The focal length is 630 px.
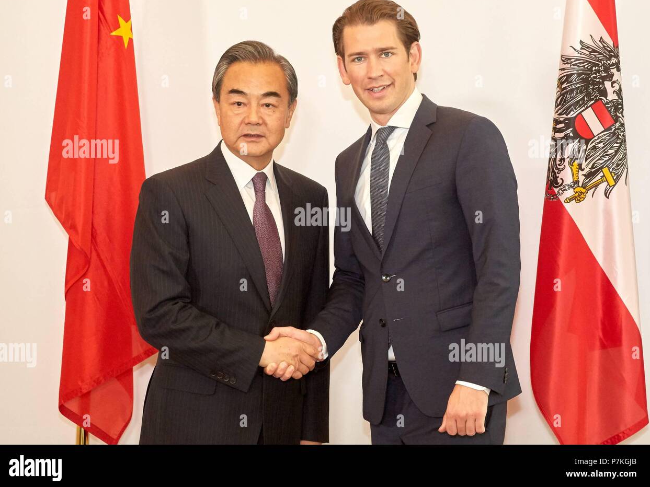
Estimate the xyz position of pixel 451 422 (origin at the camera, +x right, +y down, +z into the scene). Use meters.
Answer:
(0.43, 0.61, 2.15)

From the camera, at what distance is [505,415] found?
238cm

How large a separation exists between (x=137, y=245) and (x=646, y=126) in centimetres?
295

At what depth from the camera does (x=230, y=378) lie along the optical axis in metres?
2.42

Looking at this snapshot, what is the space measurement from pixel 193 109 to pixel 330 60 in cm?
89

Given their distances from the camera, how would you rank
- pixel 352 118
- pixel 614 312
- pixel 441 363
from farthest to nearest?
pixel 352 118 > pixel 614 312 > pixel 441 363

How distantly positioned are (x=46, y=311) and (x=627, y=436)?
3.33 m

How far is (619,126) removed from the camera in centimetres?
326

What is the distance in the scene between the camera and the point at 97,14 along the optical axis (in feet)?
11.0

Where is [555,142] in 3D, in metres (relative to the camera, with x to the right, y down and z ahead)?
(1.21, -0.53, 3.32)

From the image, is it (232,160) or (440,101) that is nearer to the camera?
(232,160)

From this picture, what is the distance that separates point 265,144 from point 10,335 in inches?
89.0

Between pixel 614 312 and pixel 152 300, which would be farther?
pixel 614 312

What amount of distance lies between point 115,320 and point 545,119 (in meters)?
2.72

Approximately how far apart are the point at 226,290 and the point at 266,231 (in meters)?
0.30

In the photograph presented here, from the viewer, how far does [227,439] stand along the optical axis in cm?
243

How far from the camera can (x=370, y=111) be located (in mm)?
2583

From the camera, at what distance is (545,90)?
3743 mm

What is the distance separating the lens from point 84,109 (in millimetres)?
3322

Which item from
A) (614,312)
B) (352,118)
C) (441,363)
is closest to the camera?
(441,363)

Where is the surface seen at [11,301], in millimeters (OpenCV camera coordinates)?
(-1899, 350, 3810)

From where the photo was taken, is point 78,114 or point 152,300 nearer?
point 152,300

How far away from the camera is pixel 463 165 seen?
2286 millimetres
